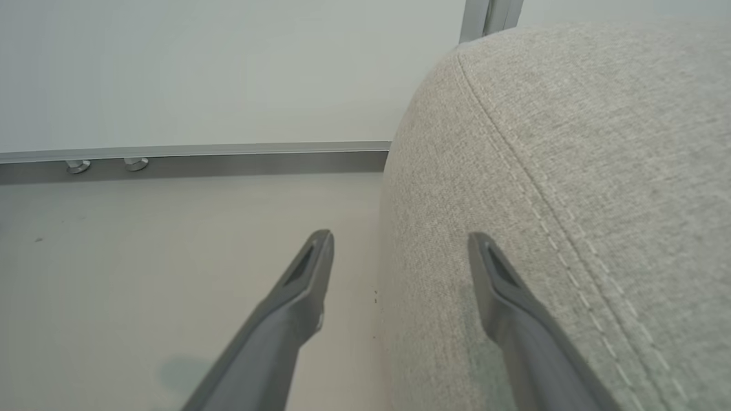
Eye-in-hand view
> Distance, the surface at (x=167, y=35) to the seat @ (x=635, y=173)?
55.2 cm
> which one is more distant the seat @ (x=635, y=173) or the surface at (x=187, y=294)
The surface at (x=187, y=294)
> Determine the additional camera distance of the surface at (x=167, y=35) over the surface at (x=562, y=308).
38.8 cm
> What's the camera's distance to the surface at (x=254, y=147)?
59.1 cm
> Say the depth of the surface at (x=212, y=350).
40.6 cm
> The surface at (x=128, y=336) — depth?
42.0 cm
> Give me the range from the camera to the surface at (x=220, y=244).
53.5 cm
